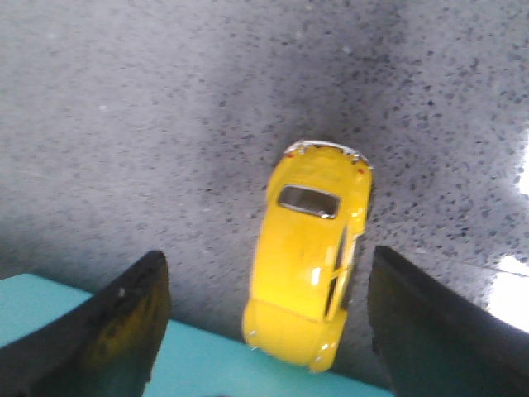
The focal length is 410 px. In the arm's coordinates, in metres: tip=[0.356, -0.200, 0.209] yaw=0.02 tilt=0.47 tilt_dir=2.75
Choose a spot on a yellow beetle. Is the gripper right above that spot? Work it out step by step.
Yellow beetle: pixel (318, 190)
Where the gripper would land: (312, 249)
Error right in the image ≈ -0.002 m
Error up in the image ≈ 0.022 m
Image right, in the arm's axes = (cos(yaw), sin(yaw)) = (cos(0.02), sin(0.02)) = (1.000, 0.020)
Image up, in the arm's axes = (-sin(yaw), cos(yaw)) = (-0.020, 1.000)
Move = error right · image right + error up · image up = -0.002 · (1.000, 0.020) + 0.022 · (-0.020, 1.000) = (-0.002, 0.022) m
Goal = tip + move = (0.356, -0.200) + (-0.002, 0.022) = (0.354, -0.178) m
Distance to move = √((-0.002)² + 0.022²) = 0.022 m
Lined up (within 0.02 m)? 0.022 ≥ 0.02, so no
